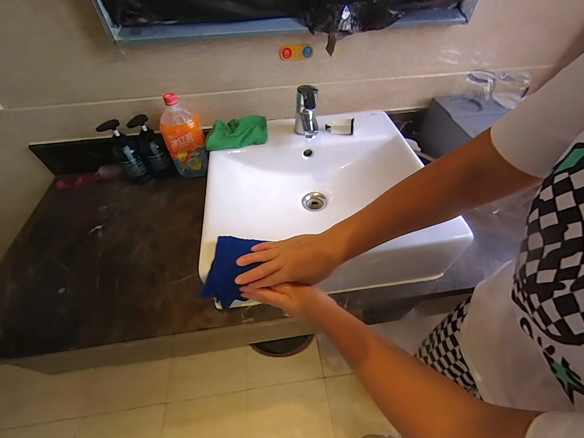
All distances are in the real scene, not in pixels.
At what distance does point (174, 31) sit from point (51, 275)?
0.57 meters

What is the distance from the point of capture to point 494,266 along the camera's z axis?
557mm

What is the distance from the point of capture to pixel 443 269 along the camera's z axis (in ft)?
1.71

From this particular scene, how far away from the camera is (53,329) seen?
1.597ft

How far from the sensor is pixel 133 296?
516mm

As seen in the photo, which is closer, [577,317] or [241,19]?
[577,317]

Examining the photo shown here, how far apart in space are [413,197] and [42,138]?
0.94m

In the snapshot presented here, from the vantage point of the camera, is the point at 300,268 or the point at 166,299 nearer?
the point at 300,268

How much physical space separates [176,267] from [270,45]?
1.767 ft

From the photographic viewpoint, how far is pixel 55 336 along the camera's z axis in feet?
1.57

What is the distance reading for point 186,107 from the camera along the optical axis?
687 mm

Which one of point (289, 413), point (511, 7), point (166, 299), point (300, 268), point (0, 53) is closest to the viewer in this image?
point (300, 268)

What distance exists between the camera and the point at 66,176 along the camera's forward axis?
2.533 ft

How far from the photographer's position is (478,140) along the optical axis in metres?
0.32

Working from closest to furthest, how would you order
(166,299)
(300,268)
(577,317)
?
(577,317), (300,268), (166,299)

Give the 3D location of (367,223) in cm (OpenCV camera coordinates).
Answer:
(10.4, 0.6, 36.2)

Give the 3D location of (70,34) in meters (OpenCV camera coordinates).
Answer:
(-0.470, -0.390, 0.557)

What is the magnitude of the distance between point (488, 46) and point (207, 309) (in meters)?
0.94

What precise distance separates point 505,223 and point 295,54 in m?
0.64

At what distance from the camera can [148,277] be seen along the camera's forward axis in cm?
54.7

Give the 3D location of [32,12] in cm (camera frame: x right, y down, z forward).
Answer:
(-51.3, -40.9, 52.0)

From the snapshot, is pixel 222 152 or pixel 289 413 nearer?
pixel 222 152

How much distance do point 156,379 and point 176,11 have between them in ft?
3.81
